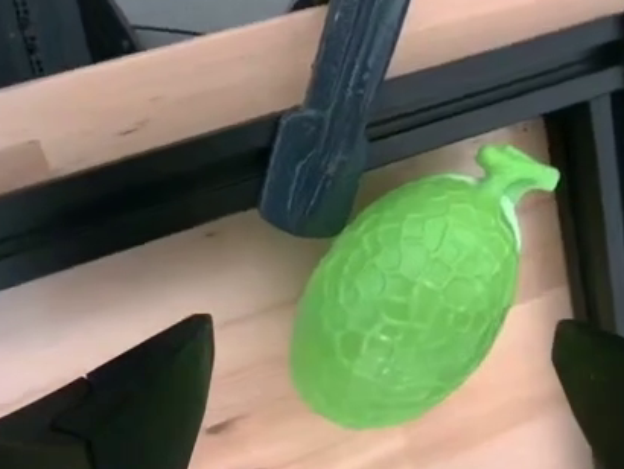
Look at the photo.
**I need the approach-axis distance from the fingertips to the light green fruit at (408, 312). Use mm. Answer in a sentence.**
The fingertips would draw level with the light green fruit at (408, 312) after a forward move of 11 millimetres.

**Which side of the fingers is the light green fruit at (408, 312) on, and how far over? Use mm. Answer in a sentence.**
The lateral shift required before the jaws line up with the light green fruit at (408, 312) is 6 millimetres to the right.

